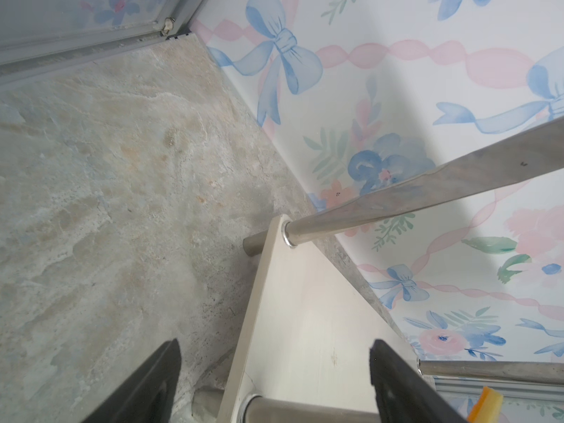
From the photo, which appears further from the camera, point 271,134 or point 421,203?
point 271,134

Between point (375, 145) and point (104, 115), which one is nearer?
point (104, 115)

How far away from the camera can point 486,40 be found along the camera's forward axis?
0.313m

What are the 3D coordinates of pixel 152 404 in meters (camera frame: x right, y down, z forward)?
(-0.040, 0.056, 0.071)

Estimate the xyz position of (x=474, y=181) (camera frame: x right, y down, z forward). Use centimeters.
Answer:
(14.1, -2.1, 17.9)

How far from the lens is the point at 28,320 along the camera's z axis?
0.459ft

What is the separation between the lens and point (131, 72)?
249mm

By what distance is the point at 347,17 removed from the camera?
13.04 inches

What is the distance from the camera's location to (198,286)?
23.5 cm

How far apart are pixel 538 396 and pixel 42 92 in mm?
1205

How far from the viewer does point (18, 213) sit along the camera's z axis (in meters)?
0.151

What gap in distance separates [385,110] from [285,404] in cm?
39.1

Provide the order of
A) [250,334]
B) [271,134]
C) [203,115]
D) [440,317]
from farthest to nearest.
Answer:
[440,317] > [271,134] > [203,115] > [250,334]

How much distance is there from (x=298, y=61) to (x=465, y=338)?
79.7 cm

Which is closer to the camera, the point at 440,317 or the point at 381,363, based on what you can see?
the point at 381,363

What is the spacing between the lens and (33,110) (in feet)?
0.570

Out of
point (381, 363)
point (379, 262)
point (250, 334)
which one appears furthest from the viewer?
point (379, 262)

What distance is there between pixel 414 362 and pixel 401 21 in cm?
55.9

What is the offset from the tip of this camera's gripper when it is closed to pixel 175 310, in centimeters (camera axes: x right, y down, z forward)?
(-9.3, 3.1, 11.7)

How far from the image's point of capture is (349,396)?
0.274 meters

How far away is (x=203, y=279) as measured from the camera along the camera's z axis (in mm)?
242

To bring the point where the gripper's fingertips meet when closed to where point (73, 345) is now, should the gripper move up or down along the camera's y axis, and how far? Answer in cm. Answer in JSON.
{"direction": "down", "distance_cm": 3.1}

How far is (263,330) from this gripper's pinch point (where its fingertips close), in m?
0.119

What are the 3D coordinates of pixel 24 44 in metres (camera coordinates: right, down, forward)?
(-0.236, -0.143, 0.213)

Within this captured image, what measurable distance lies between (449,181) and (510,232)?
409mm

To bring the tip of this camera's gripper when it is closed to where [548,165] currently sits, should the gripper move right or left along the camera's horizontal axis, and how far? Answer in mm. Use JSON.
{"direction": "right", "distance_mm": 173}

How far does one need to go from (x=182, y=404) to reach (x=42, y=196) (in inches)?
7.28
